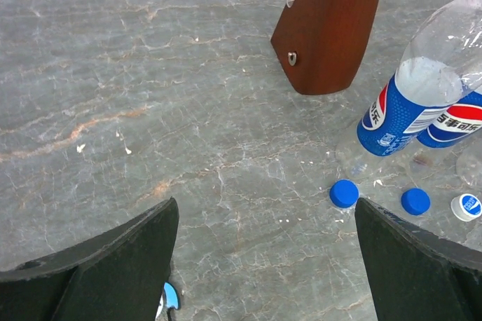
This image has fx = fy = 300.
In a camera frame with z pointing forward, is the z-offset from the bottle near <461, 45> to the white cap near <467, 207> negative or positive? positive
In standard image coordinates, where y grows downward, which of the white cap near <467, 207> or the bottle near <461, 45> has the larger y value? the white cap
